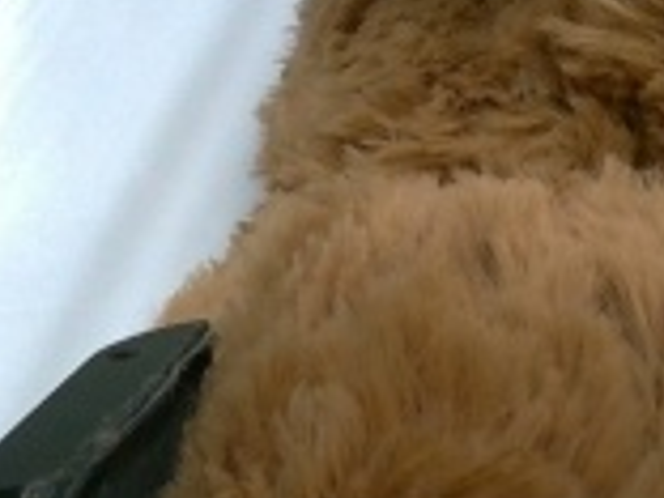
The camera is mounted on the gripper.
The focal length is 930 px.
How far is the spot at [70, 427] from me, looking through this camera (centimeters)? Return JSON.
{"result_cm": 8.0}

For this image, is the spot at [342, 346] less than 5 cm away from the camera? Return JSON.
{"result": false}

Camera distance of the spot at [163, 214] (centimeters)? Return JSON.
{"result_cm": 25.1}

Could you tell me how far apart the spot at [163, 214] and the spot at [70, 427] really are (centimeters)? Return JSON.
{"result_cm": 17.4}

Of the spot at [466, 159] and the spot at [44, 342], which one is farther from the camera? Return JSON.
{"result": "spot at [44, 342]"}

